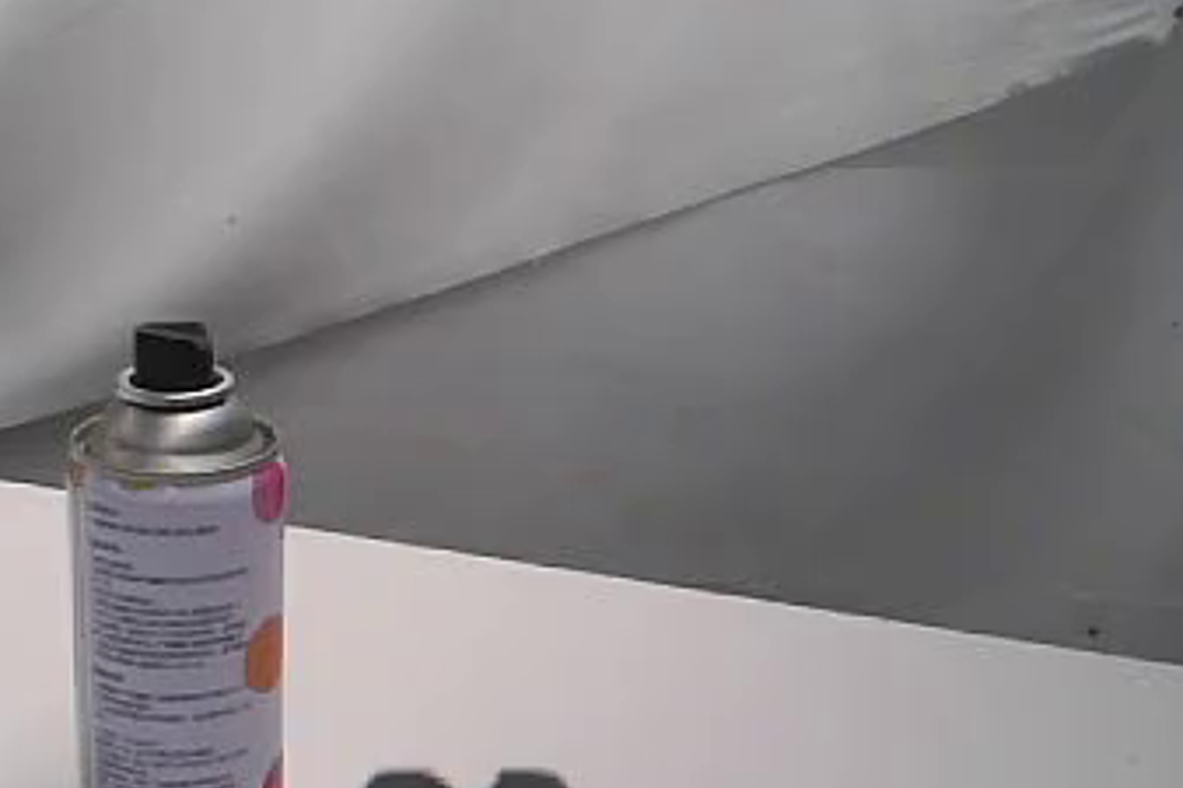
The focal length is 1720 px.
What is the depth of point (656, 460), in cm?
101.1
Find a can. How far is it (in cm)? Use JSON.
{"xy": [183, 653], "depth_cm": 47.2}
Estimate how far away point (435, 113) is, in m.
0.949
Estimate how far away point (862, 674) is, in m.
0.649
